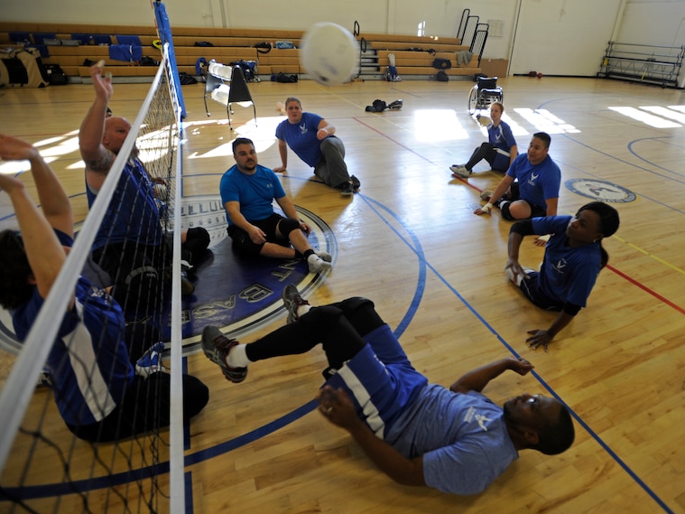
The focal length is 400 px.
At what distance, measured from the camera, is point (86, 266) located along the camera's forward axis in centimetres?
332

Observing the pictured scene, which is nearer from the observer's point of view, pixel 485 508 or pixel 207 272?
pixel 485 508

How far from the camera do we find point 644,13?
1903 centimetres

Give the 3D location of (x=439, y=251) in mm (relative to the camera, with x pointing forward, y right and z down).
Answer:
(4329, 1048, -59)

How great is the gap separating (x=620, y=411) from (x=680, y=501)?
565mm

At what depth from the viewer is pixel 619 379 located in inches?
110

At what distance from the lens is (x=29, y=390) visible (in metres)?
0.96

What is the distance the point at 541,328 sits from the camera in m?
3.31

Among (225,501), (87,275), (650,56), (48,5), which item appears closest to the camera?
(225,501)

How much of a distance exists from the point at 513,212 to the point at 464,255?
1187 millimetres

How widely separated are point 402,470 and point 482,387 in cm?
80

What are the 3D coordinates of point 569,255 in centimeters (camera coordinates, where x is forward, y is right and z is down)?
(312, 179, -1)

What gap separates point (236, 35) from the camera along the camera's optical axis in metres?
16.1

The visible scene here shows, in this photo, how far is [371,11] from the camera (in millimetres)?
17698

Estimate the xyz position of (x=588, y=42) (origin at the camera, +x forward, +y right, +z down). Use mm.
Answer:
(20672, 12841, -11188)

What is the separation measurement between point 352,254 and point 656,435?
2.79 m

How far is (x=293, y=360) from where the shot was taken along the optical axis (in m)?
2.91

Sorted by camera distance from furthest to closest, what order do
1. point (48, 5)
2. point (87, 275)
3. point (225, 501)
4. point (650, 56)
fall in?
1. point (650, 56)
2. point (48, 5)
3. point (87, 275)
4. point (225, 501)

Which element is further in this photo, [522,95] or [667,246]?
[522,95]

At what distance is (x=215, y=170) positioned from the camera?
20.9ft

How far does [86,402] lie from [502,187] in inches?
187

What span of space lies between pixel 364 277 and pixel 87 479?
8.20 feet
